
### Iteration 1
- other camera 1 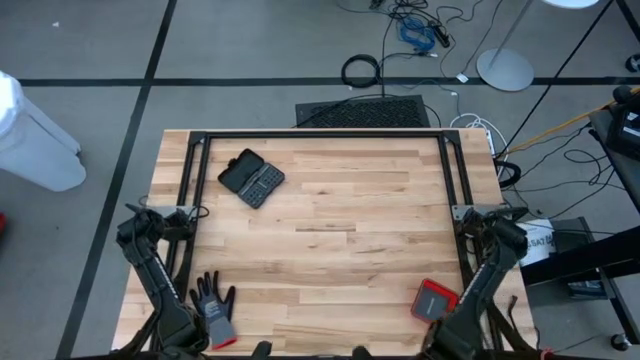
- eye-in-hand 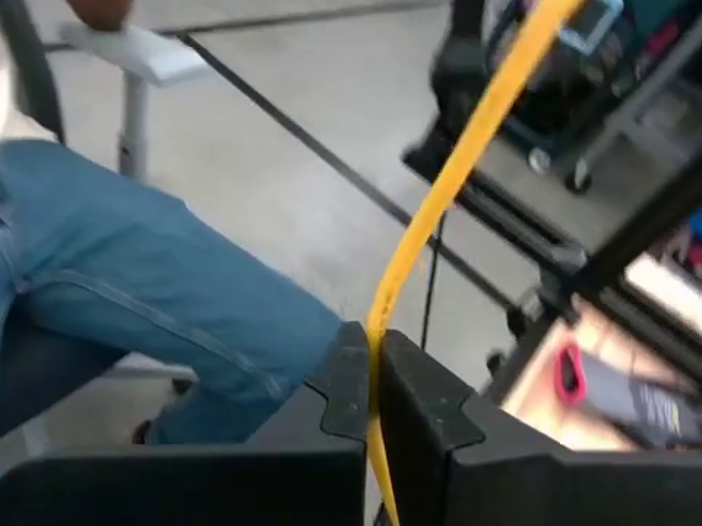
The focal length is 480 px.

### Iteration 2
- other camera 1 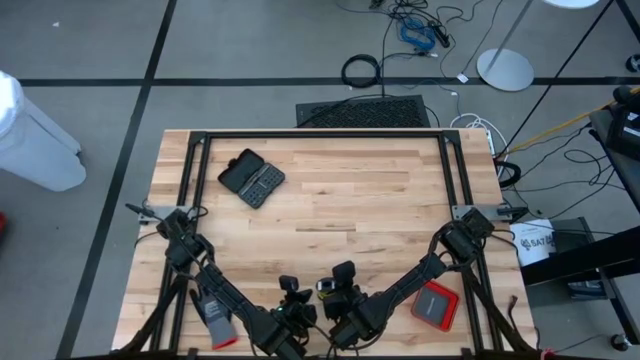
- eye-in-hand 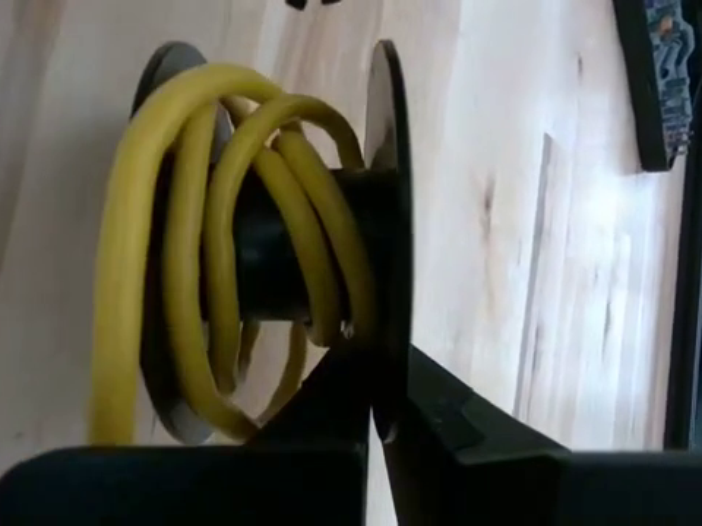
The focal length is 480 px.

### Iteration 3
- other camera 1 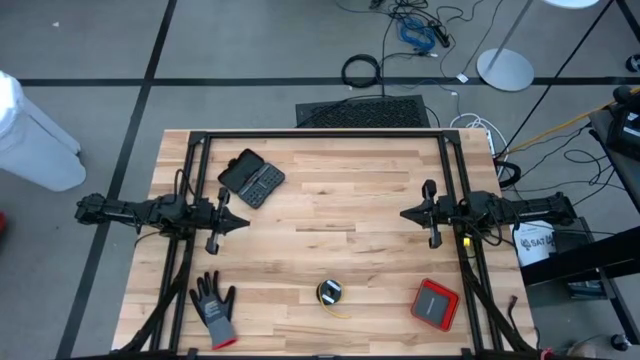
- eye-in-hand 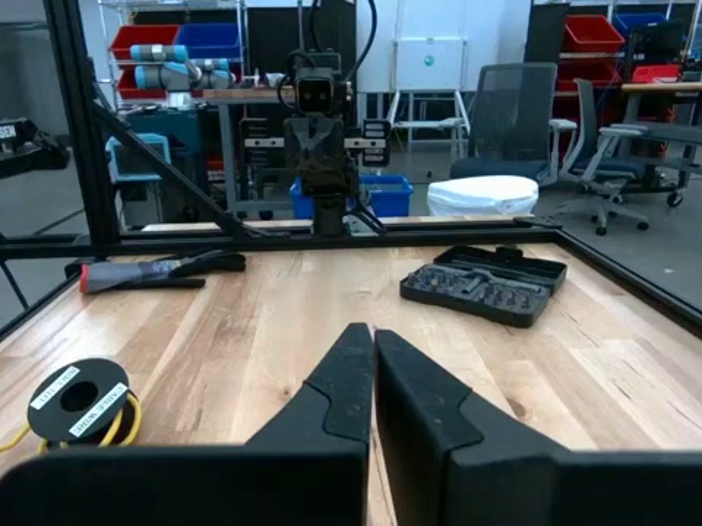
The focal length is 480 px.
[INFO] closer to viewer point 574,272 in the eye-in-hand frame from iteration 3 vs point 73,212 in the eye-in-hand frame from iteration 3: Point 574,272 in the eye-in-hand frame from iteration 3.
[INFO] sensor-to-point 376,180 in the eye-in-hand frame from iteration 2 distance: 0.3 feet.
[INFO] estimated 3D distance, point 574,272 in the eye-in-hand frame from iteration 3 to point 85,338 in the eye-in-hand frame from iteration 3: 2.0 feet.
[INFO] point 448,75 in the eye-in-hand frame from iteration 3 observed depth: 16.0 feet.
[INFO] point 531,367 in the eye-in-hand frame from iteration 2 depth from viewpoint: 0.8 feet.
